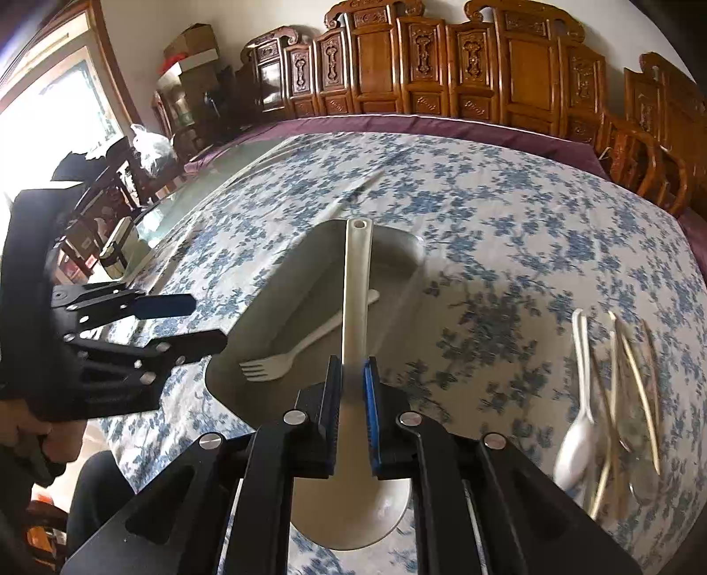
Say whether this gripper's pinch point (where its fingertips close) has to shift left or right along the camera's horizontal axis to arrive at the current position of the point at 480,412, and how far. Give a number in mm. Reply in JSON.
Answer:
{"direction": "right", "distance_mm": 100}

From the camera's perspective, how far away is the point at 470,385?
0.658 feet

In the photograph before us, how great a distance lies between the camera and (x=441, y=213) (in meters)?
0.34

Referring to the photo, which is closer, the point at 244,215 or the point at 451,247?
the point at 451,247

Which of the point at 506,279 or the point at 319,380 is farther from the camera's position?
the point at 506,279

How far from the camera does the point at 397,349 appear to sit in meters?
0.23

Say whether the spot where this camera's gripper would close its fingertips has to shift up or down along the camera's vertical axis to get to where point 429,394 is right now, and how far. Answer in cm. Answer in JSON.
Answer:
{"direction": "down", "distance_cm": 4.1}

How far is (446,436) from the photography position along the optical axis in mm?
69

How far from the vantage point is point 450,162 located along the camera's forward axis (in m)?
0.43

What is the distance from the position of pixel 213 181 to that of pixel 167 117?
4.467ft

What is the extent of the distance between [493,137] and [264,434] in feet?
3.40

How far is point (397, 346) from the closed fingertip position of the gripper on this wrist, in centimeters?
11.2

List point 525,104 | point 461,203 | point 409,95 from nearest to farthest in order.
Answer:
point 461,203
point 525,104
point 409,95

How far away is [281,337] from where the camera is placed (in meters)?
0.27

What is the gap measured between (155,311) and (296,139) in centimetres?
65.9

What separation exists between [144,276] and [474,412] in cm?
55.4

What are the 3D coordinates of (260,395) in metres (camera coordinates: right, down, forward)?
(-0.085, 0.089, 0.231)

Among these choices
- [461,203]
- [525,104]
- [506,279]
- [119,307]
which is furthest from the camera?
[525,104]

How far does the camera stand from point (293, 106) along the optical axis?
1.28m

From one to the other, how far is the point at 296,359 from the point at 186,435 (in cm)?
14.5

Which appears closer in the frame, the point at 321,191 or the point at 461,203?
the point at 461,203

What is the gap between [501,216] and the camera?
1.033 feet

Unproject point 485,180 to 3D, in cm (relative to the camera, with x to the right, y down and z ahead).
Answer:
(21.8, -19.3, 37.5)

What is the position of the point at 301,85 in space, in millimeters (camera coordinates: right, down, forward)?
(-286, -1201, 1166)

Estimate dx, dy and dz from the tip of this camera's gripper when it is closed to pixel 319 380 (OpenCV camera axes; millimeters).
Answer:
(-29, 35, 102)

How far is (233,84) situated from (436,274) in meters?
2.02

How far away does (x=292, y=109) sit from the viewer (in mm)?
1291
